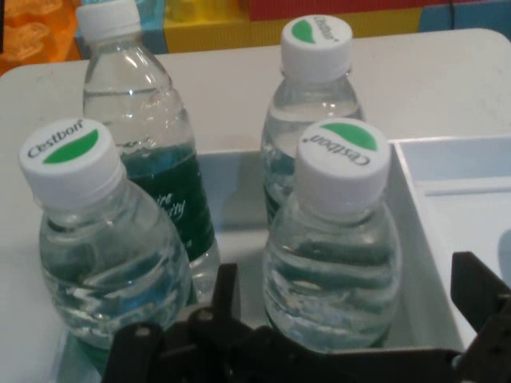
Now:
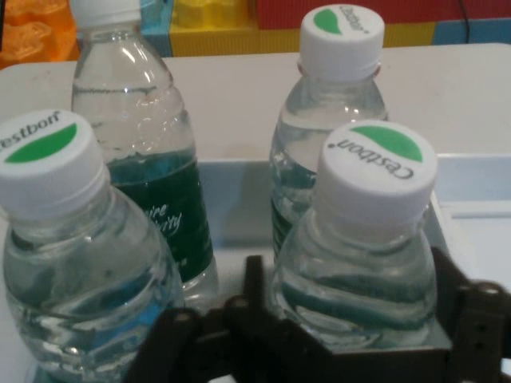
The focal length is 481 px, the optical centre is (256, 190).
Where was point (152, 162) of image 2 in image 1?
[156, 156]
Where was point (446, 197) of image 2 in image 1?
[422, 177]
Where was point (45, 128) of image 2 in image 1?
[72, 134]
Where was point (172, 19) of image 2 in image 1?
[166, 14]
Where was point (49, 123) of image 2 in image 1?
[75, 130]
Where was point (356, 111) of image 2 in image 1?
[333, 105]
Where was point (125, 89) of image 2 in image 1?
[130, 92]
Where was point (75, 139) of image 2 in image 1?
[97, 142]
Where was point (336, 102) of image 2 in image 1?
[315, 98]
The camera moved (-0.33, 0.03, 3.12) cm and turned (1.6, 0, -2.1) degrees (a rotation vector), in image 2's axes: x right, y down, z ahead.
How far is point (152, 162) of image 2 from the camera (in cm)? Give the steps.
Match in image 1: (156, 156)
Lens distortion: small
Corrected for the turn = (156, 156) rotated by (-1.6, 0, 2.1) degrees = (157, 166)
Disparity in x = 157 - 152 = 5 px, too small to triangulate
Estimated depth ≈ 23.4 cm
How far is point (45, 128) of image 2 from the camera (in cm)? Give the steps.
Match in image 1: (72, 134)
Lens distortion: small
Corrected for the turn = (72, 134) rotated by (-1.6, 0, 2.1) degrees = (74, 141)
Disparity in x = 74 - 45 = 29 px
Pixels from centre = 74 - 256 = -182 px
Depth = (focal length × move right - pixels from centre × move ahead) / disparity = (481 × (-0.33) - (-182) × 3.12) / 29 = (-158.73 - (-567.84)) / 29 = 409.11 / 29 = 14.1 cm
